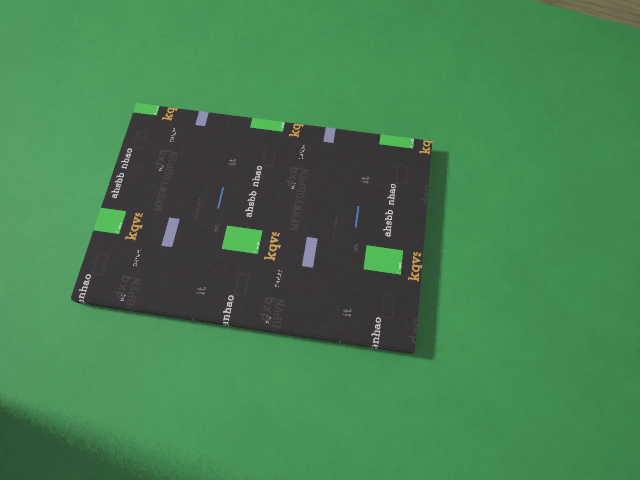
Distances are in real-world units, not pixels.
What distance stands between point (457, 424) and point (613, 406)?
0.087 m

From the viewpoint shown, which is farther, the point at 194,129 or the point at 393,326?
the point at 194,129

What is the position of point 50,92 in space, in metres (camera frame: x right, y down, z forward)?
(-0.187, -0.103, 0.337)

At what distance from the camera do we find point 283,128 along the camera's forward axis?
0.315 metres

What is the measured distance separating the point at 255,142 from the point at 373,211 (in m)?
0.089

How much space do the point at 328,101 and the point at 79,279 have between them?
19.5cm

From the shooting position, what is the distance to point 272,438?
0.851ft

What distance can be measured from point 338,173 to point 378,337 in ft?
0.342

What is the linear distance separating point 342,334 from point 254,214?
8.9 cm

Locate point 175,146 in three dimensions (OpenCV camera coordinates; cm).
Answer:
(-9.3, -6.0, 31.1)

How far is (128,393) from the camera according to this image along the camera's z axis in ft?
0.878

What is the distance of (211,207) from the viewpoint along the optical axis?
0.296 meters

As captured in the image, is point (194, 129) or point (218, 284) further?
point (194, 129)

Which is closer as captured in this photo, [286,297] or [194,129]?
[286,297]

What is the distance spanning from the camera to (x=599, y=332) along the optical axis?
0.913ft

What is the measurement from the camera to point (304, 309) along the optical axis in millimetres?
274

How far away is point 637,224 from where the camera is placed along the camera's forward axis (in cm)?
30.1

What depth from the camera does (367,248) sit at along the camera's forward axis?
0.940 feet

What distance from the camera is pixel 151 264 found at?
11.17 inches

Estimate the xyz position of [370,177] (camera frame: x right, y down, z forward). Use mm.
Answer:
(32, -39, 303)

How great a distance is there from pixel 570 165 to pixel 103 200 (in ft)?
0.978
